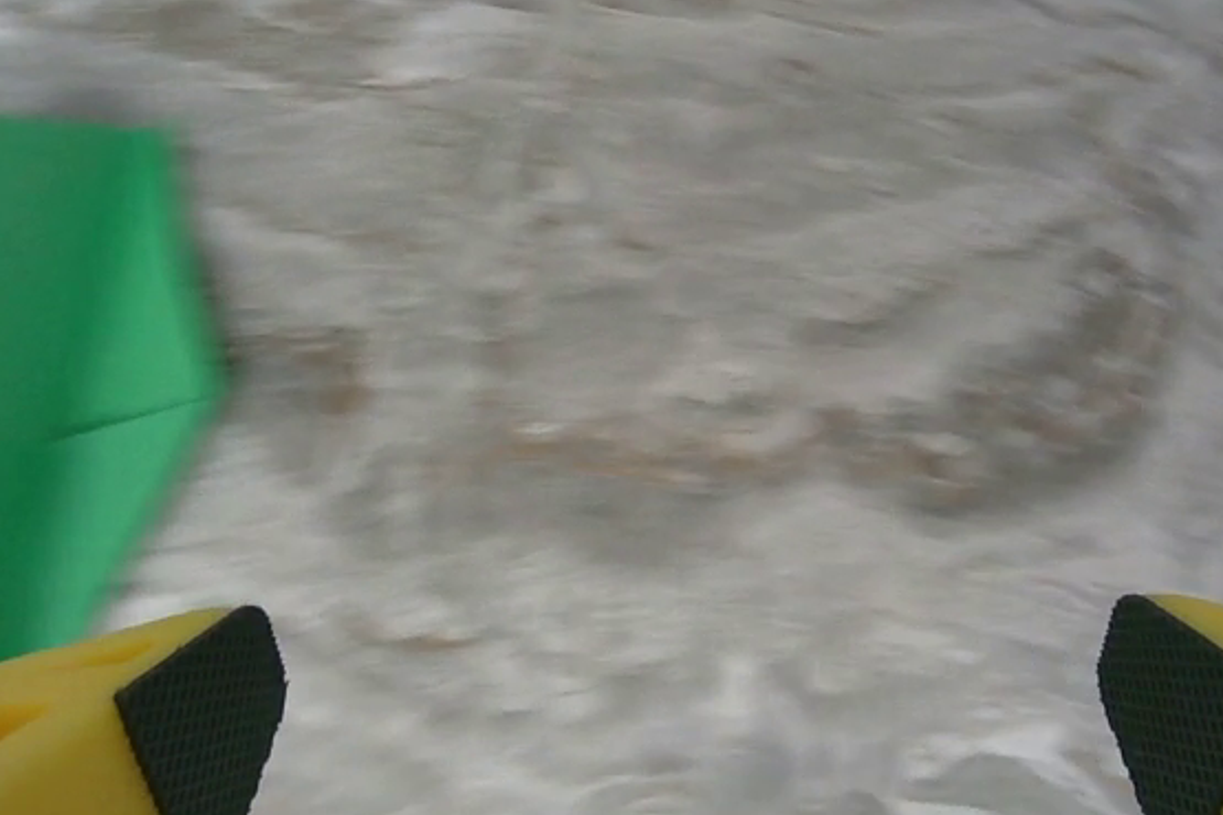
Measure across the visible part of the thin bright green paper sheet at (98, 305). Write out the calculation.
True size: about 15.7 cm
Edge pixels: (98, 126), (98, 611)
Size in pixels = 611 - 126 = 485 px
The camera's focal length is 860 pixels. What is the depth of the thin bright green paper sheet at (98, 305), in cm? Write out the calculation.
Distance = focal length * true size / size in pixels = 860 * 15.7 / 485 = 27.8 cm
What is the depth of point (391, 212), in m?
0.285
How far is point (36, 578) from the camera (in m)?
0.248
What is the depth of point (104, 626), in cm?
25.0
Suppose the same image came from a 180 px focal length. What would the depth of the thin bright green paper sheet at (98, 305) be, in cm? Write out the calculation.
Distance = focal length * true size / size in pixels = 180 * 15.7 / 485 = 5.8 cm
